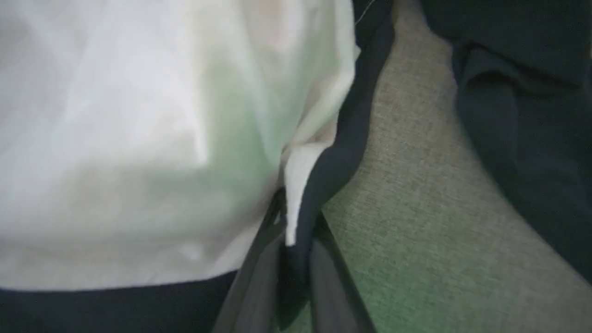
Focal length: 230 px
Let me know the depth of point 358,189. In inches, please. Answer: 3.8 inches.
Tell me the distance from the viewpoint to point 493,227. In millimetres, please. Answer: 94 millimetres.
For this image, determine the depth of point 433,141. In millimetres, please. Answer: 99 millimetres.
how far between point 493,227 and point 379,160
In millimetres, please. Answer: 56 millimetres.
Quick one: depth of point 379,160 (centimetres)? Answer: 9.9 centimetres.
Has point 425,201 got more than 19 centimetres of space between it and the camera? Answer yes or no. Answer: No.
